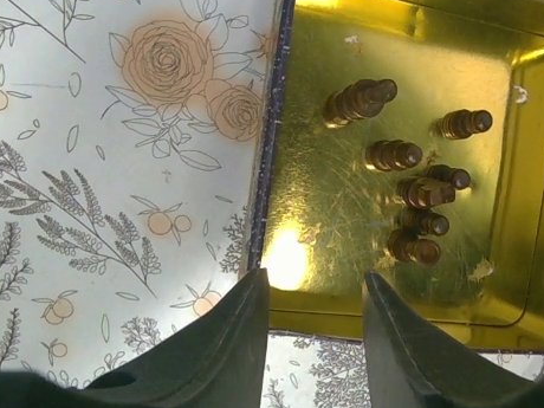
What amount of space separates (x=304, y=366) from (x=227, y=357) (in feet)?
0.635

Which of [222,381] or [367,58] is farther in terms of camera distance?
[367,58]

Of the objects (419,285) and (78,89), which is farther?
(419,285)

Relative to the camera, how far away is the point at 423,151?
0.881 feet

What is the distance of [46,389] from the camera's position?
0.038m

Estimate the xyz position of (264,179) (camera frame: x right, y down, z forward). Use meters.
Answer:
(-0.003, -0.010, 0.209)

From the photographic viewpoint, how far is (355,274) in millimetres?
267

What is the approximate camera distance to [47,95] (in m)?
0.243

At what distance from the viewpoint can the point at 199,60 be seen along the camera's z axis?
9.93 inches

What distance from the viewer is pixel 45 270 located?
24.7cm

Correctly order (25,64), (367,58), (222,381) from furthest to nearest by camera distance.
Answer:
(367,58)
(25,64)
(222,381)

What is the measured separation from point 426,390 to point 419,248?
0.192 metres

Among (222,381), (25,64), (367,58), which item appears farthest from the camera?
(367,58)

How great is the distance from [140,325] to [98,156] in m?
0.084

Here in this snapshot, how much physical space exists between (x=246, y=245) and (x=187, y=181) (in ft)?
0.141

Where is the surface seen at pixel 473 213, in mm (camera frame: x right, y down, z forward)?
(114, 5, 276)

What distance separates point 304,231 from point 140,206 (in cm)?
8.1

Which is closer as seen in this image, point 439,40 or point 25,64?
point 25,64

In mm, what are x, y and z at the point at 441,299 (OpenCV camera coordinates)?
(96, 54, 276)

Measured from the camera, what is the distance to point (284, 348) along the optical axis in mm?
267

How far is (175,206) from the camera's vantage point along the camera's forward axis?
0.255m

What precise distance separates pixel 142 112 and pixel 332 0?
11.0 centimetres

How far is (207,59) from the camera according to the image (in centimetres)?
25.3
